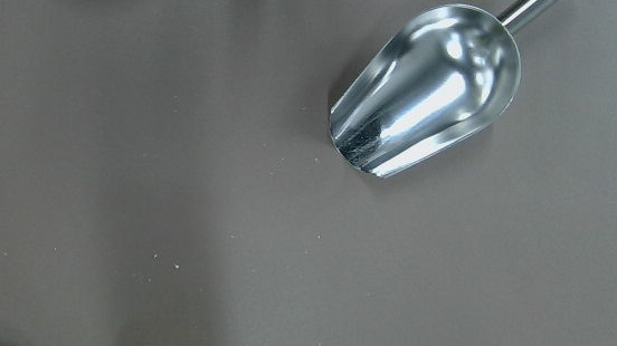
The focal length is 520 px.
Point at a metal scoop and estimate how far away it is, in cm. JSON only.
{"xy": [442, 80], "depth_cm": 39.5}
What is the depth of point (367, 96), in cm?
39.9
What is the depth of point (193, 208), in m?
0.42
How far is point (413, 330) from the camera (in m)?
0.42
